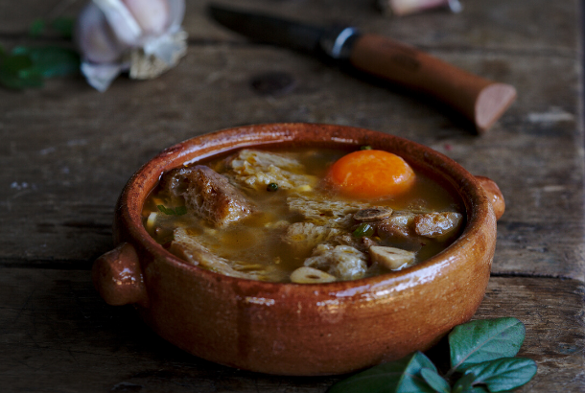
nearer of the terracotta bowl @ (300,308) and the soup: the terracotta bowl
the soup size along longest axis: 13.8 cm
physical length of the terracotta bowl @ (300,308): 15.3 cm
